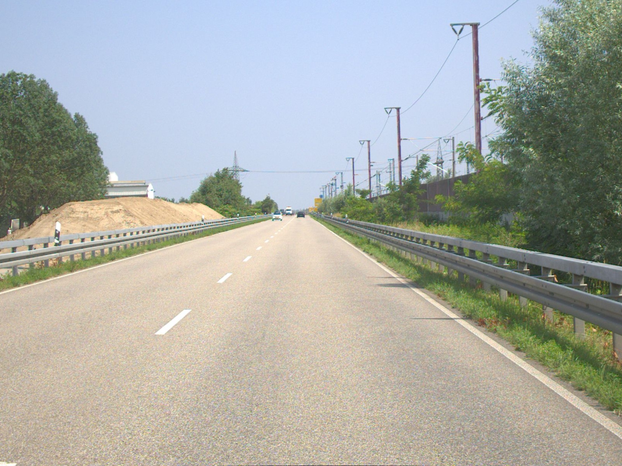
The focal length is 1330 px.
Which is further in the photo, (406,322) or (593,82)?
(593,82)

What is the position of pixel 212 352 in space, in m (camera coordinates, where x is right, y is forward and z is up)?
(-1.03, 13.98, -1.24)

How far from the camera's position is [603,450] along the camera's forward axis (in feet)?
27.7

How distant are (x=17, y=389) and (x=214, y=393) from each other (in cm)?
169

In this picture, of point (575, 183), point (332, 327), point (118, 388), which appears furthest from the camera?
point (575, 183)

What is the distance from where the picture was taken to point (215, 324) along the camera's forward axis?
17.3 metres

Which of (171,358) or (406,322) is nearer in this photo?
(171,358)

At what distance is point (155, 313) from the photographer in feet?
61.9

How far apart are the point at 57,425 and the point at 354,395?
263cm

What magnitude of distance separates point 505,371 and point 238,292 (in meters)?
11.7

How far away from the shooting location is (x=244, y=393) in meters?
10.8

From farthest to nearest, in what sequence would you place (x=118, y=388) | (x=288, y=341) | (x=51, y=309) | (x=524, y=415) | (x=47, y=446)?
1. (x=51, y=309)
2. (x=288, y=341)
3. (x=118, y=388)
4. (x=524, y=415)
5. (x=47, y=446)

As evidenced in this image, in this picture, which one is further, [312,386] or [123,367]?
[123,367]

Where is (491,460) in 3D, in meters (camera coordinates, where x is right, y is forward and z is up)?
(1.09, 8.04, -1.37)

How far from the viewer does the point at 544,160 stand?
24390 millimetres

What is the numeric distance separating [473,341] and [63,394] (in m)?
5.90

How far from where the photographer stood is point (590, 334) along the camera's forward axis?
51.3ft

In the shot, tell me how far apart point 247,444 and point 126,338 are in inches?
275

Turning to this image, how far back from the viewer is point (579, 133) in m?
24.5

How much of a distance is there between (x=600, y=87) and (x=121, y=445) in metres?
17.1

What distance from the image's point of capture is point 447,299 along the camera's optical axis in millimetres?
21676

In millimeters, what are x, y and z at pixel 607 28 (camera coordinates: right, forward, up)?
(5554, 24870, 3801)

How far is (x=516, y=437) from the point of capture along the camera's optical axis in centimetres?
886
